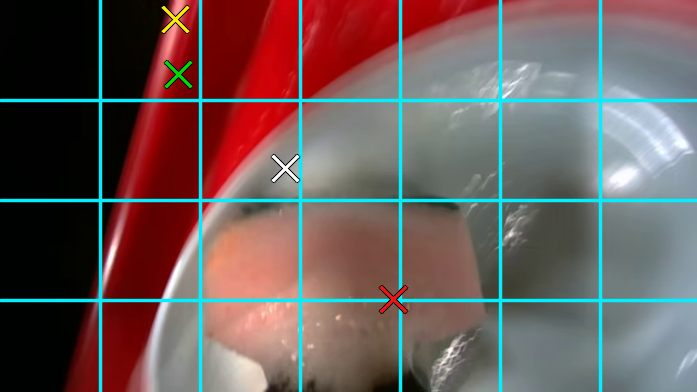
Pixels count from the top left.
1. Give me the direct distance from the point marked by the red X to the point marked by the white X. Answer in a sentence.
The estimated distance from the point marked by the white X to the point marked by the red X is 4 centimetres.
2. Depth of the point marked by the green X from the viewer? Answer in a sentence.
Relative to the camera, the point marked by the green X sits at a depth of 7 centimetres.
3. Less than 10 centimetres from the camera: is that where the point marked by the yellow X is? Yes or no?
Yes
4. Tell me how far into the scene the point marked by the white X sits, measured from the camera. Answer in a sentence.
The depth at the point marked by the white X is 8 centimetres.
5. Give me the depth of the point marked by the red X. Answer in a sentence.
The camera sees the point marked by the red X at a depth of 7 centimetres.
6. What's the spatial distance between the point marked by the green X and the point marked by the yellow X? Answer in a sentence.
The estimated distance from the point marked by the yellow X to the point marked by the green X is 1 centimetre.
